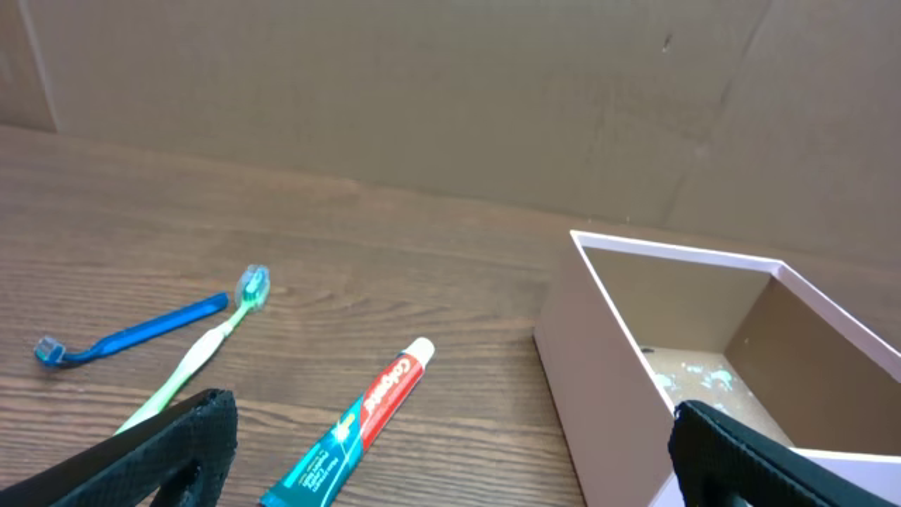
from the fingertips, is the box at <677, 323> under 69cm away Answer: yes
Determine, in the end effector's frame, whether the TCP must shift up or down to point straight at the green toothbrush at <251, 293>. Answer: down
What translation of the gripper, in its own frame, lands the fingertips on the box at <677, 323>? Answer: right: 19.4cm, down: 15.3cm and forward: 25.6cm
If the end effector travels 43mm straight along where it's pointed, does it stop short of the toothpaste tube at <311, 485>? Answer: yes
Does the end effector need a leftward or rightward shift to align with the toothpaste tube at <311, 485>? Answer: left
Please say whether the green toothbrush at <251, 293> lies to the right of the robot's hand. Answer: no
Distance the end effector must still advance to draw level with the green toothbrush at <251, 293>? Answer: 22.8cm
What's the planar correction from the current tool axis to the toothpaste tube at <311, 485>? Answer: left: 7.3cm and down: 14.0cm
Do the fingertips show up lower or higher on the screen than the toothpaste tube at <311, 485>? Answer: higher
